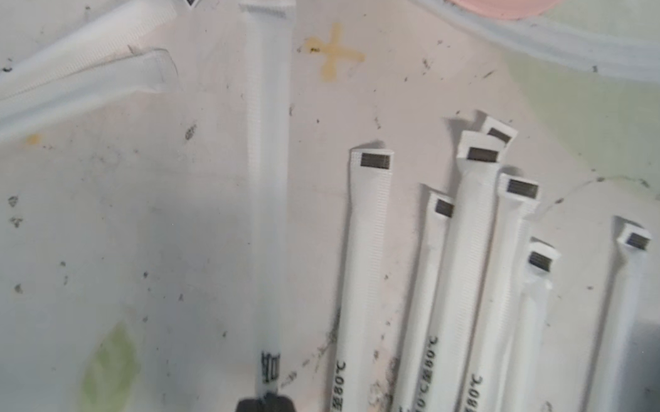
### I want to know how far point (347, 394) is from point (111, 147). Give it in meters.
0.110 m

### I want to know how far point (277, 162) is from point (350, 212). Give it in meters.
0.031 m

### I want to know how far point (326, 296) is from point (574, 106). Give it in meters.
0.129 m

